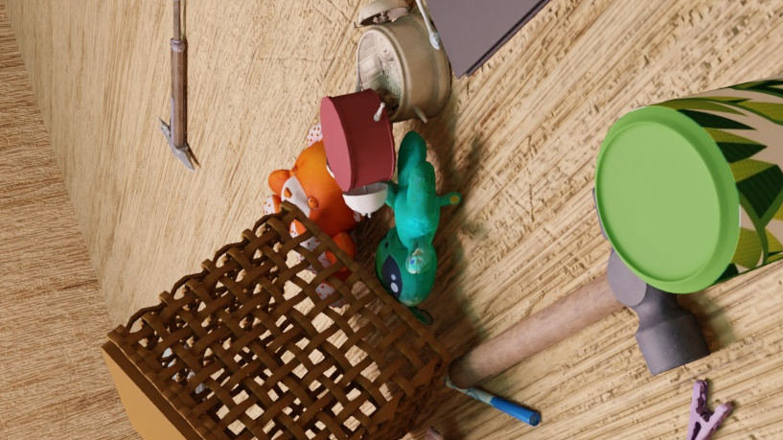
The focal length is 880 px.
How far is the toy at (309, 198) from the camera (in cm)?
94.3
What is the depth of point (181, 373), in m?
1.79
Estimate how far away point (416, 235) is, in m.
0.76
